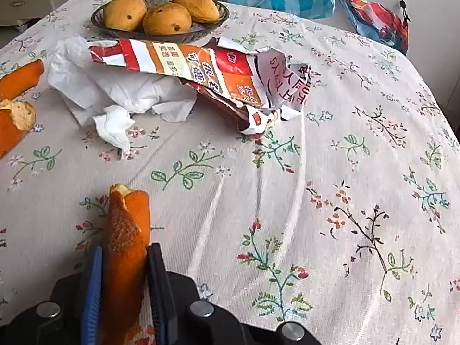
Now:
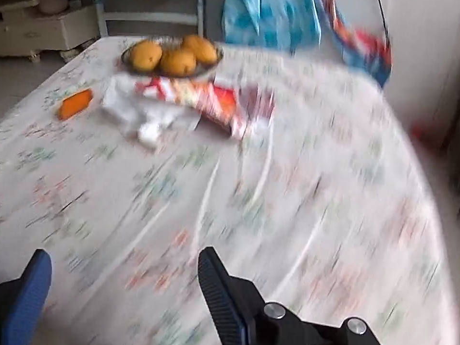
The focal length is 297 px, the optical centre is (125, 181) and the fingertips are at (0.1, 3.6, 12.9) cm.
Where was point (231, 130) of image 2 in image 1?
[245, 120]
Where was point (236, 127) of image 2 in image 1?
[252, 116]
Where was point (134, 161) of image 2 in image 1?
[87, 173]
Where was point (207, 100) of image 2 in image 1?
[206, 74]
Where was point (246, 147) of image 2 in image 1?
[267, 150]
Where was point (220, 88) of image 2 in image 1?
[226, 57]
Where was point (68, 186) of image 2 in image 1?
out of view
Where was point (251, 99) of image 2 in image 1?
[273, 73]
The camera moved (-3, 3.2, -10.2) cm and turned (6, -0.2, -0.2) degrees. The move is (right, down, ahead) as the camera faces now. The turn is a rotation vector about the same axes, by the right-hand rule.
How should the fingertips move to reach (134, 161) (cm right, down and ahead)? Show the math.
In image 1: (87, 173)
Lens distortion: small
Without the rotation = (87, 173) rotated by (-6, 0.2, 0.2) degrees = (88, 204)
Parallax in x = 88 - 134 = -46 px
Pixels from centre = 88 - 125 = -37 px
Depth = (focal length × move right - pixels from centre × move ahead) / parallax = (297 × (-3) - (-37) × (-10.2)) / (-46) = (-891 - 377.4) / (-46) = -1268.4 / (-46) = 27.6 cm
Right of the camera = (x - centre x) × depth / focal length = (134 - 125) × 27.6 / 297 = 0.8 cm
Down from the camera = (y - centre y) × depth / focal length = (161 - 181) × 27.6 / 297 = -1.9 cm
From the fingertips = (right, down, depth) - fingertips = (0.8, -1.9, 27.6) - (0.1, 3.6, 12.9) = (0.7, -5.5, 14.7) cm
Between the fingers? no
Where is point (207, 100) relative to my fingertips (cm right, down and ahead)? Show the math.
In image 1: (206, 74)
Lens distortion: too large to triangulate
Estimated depth ≈ 27.8 cm
Right of the camera ≈ 8.2 cm
Down from the camera ≈ -8.1 cm
From the fingertips = (right, down, depth) - fingertips = (8.2, -8.1, 27.8) - (0.1, 3.6, 12.9) = (8.1, -11.7, 14.9) cm
Between the fingers? no
